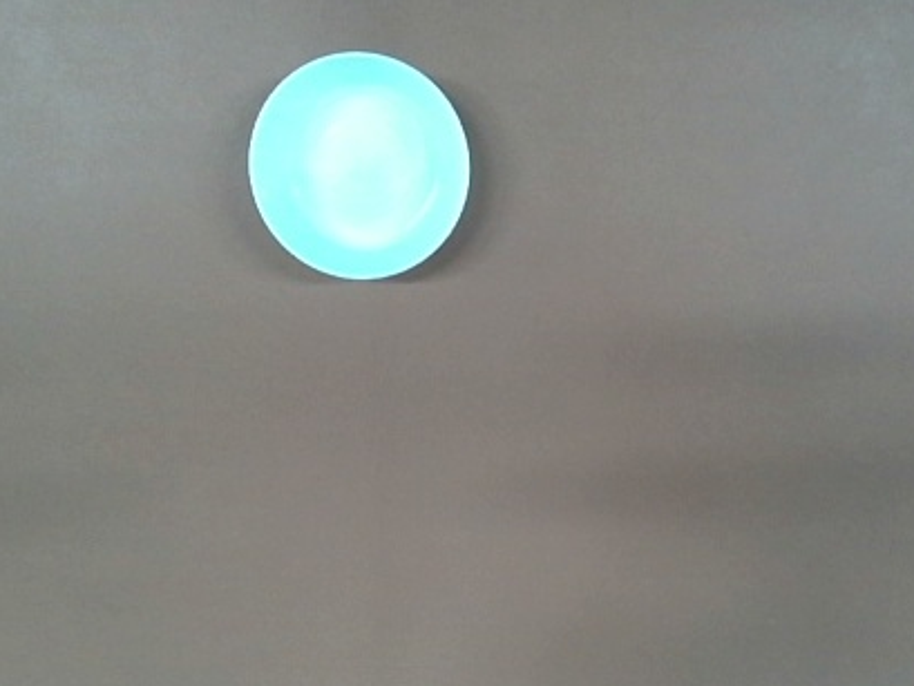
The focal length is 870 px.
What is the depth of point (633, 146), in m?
0.52
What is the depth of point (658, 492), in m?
0.57
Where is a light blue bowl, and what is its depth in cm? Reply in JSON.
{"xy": [358, 159], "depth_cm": 50.7}
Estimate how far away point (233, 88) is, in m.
0.50
